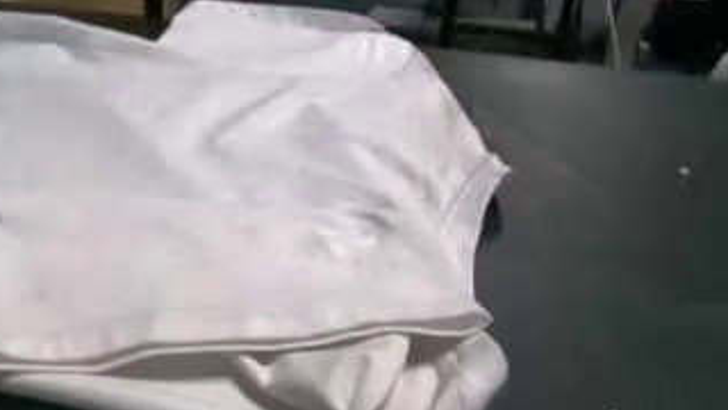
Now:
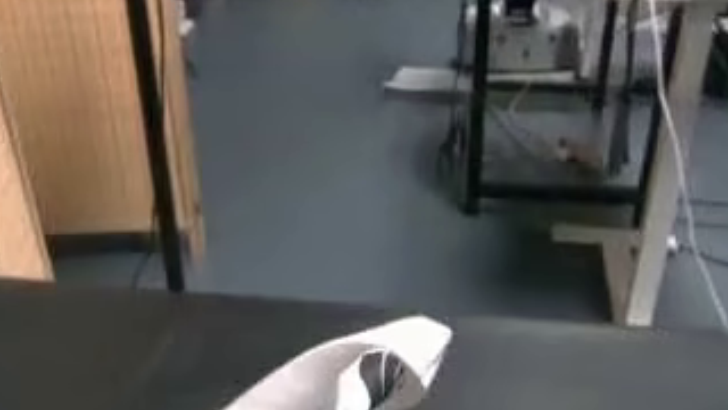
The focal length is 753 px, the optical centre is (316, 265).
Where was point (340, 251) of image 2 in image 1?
hidden
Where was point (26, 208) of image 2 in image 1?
hidden
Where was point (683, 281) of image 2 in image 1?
hidden
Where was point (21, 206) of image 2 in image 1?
hidden
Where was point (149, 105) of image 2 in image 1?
out of view
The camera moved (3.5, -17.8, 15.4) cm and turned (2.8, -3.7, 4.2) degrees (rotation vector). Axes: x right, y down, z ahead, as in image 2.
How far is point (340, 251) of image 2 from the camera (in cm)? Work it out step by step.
In image 1: hidden, so can't triangulate
Estimated depth: about 213.0 cm
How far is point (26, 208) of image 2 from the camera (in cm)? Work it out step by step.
In image 1: hidden, so can't triangulate
Estimated depth: about 146.6 cm
